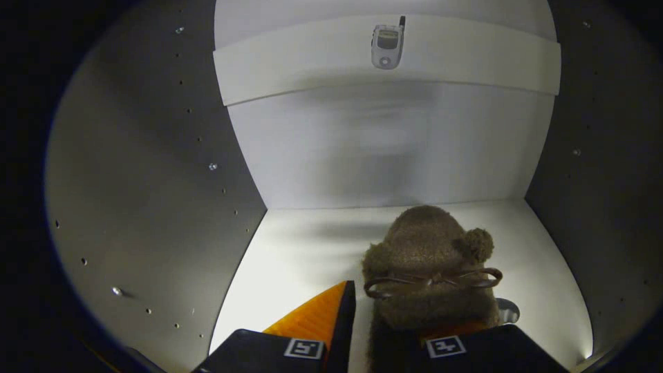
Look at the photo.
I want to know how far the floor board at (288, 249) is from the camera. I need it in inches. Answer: Somewhere near 8.6 inches.
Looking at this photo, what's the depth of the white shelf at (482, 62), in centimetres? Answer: That's 13.1 centimetres.
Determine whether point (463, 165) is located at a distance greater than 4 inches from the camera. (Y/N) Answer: Y
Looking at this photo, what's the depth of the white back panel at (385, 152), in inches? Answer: 8.2 inches or so.
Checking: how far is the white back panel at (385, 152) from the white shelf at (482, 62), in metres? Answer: That's roughly 0.134 metres.
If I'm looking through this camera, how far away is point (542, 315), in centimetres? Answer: That's 8.6 centimetres.
